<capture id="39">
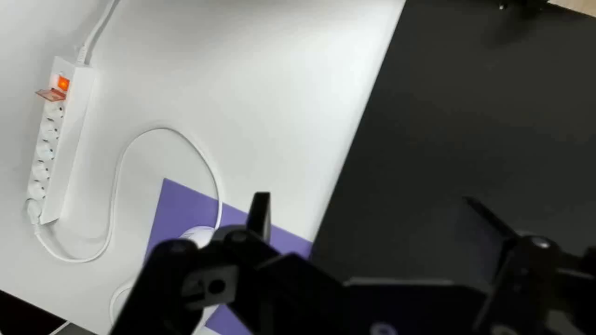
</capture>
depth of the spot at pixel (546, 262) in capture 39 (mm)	101
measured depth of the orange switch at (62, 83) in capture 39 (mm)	577
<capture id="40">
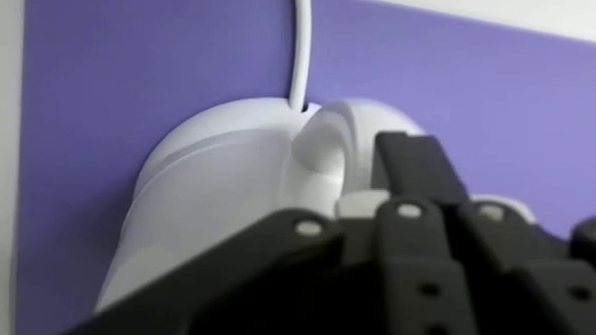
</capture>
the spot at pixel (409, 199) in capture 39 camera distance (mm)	517
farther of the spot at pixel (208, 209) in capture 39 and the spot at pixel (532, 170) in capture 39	spot at pixel (208, 209) in capture 39
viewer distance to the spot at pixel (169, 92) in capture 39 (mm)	574
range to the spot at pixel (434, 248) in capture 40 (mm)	116
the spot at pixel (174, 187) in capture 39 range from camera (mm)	611
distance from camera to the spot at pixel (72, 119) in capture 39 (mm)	608
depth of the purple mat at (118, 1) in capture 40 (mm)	302
